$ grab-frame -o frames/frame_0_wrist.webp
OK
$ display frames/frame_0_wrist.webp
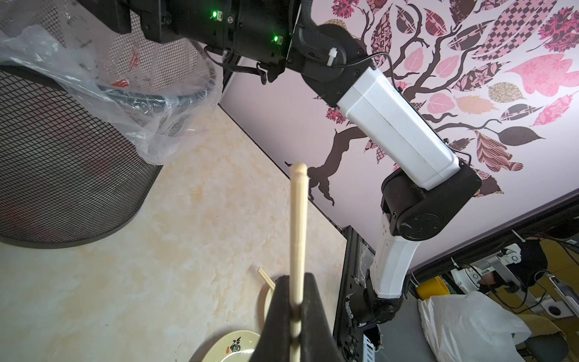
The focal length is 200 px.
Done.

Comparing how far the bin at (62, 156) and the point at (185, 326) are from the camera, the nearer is the bin at (62, 156).
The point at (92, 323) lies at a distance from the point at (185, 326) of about 0.112 meters.
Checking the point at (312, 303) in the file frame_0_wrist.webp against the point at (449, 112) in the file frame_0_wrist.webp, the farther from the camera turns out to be the point at (449, 112) in the file frame_0_wrist.webp.
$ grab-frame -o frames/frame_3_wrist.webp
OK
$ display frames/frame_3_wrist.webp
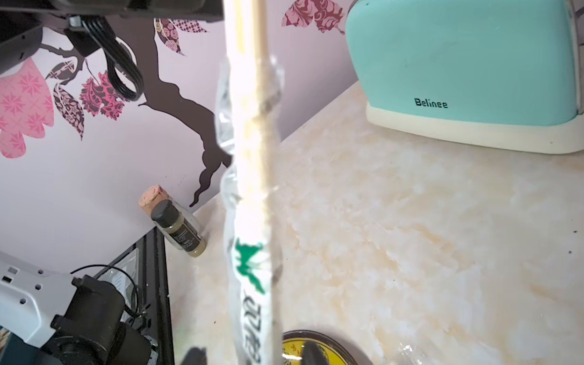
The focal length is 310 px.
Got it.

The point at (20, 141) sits 0.517 meters from the camera.
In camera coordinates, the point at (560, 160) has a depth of 0.357 meters.
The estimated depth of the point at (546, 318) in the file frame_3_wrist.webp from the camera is 0.272 meters.
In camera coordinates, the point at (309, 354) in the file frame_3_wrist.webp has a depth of 0.091 meters.
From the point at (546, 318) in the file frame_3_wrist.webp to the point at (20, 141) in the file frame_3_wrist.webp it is 0.755 meters.
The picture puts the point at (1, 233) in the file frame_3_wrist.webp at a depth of 0.559 meters.
